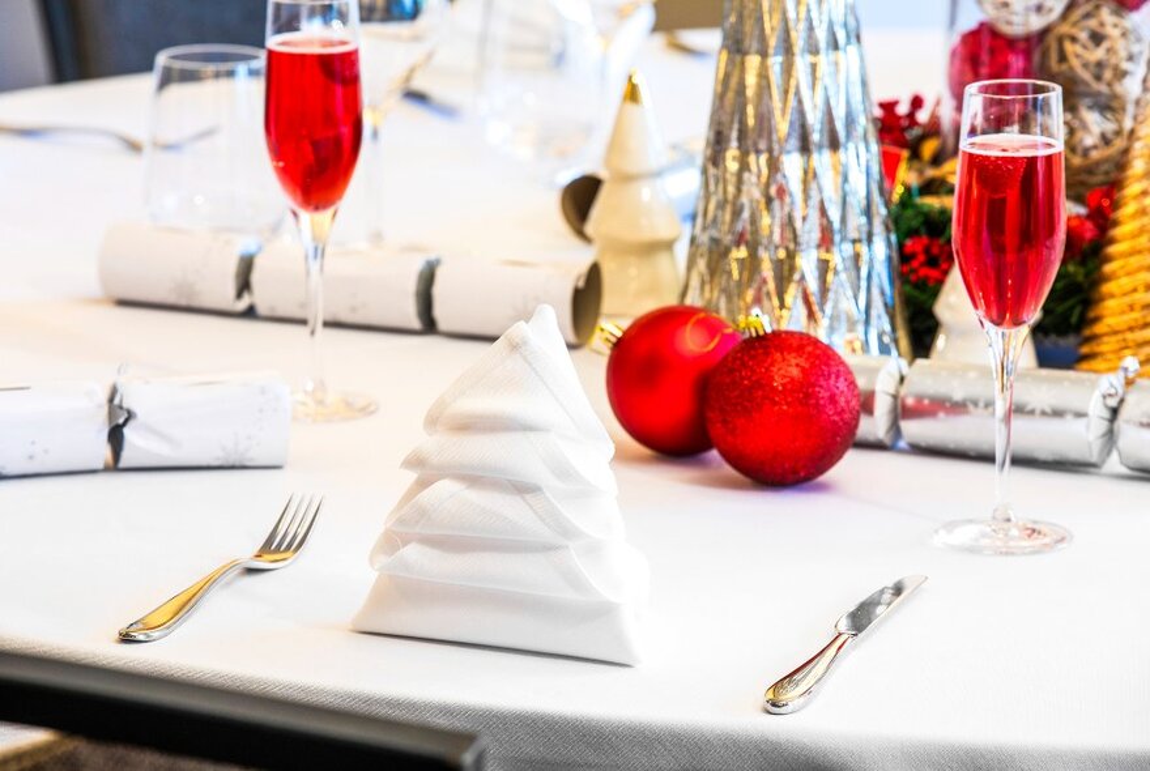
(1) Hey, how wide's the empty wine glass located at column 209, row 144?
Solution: Around 7.5 cm
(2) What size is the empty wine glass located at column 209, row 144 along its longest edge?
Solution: Around 11.9 cm
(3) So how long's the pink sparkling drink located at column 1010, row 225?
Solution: Around 8.9 cm
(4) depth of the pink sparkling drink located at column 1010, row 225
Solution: Around 114.7 cm
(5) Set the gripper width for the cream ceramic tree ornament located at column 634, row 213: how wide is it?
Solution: Around 5.5 cm
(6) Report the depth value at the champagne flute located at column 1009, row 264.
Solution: Around 115.2 cm
